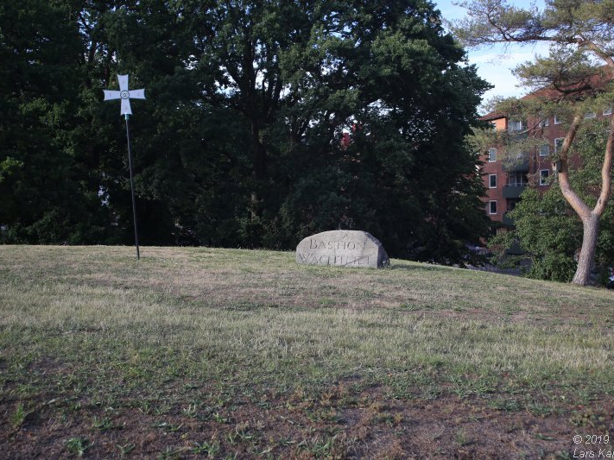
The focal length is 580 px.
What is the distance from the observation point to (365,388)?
5039 mm

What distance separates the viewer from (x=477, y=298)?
441 inches

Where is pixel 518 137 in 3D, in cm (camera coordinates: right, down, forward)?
(871, -381, 2364)

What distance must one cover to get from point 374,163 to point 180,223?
13.8m

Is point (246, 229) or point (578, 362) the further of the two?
point (246, 229)

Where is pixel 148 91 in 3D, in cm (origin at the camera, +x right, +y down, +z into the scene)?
(-705, -614, 2593)

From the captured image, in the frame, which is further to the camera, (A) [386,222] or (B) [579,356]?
(A) [386,222]

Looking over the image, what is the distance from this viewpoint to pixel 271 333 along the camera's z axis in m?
7.01

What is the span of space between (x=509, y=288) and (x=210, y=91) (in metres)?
19.7

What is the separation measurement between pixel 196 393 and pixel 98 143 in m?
26.4

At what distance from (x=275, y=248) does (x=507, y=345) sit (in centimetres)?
2197

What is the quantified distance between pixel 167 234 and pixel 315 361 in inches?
1164

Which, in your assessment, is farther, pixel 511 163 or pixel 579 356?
pixel 511 163

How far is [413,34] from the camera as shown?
87.1ft

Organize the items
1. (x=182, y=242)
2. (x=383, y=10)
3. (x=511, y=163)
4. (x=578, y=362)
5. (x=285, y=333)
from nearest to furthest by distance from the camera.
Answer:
(x=578, y=362)
(x=285, y=333)
(x=511, y=163)
(x=383, y=10)
(x=182, y=242)

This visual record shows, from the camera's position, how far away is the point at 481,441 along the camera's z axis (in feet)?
13.4

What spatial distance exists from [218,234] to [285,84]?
8.20 meters

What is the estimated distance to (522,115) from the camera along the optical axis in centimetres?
2216

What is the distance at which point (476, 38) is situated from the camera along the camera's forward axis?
2299cm

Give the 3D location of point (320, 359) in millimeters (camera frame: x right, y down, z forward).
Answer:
(142, 1326, 5928)

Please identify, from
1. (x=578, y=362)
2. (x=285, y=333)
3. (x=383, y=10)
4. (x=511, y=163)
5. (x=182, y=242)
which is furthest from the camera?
(x=182, y=242)

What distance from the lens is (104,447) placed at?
393 centimetres

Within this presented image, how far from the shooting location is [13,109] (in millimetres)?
24279
